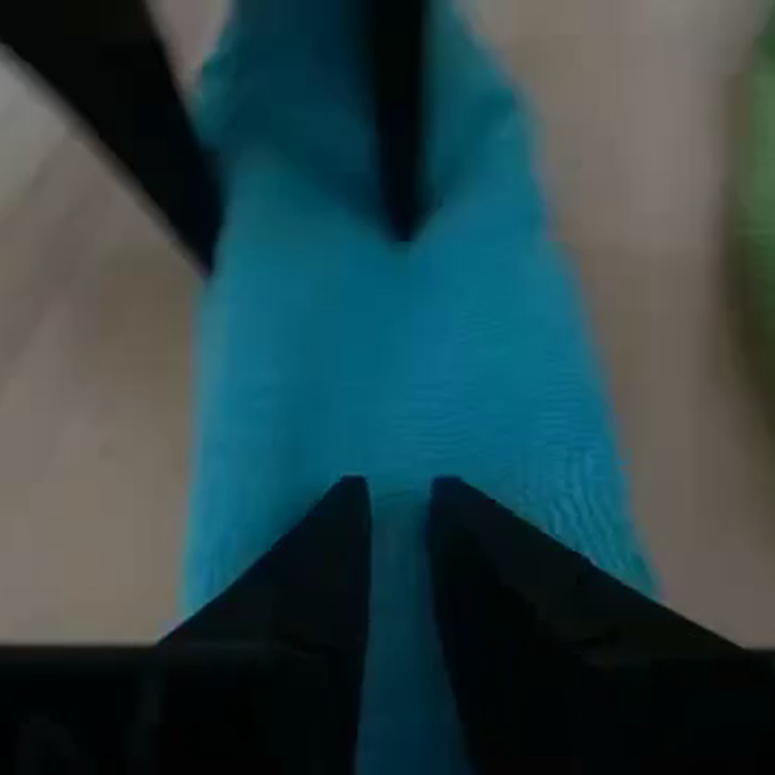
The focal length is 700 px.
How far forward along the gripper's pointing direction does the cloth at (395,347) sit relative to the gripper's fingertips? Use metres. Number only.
0.029
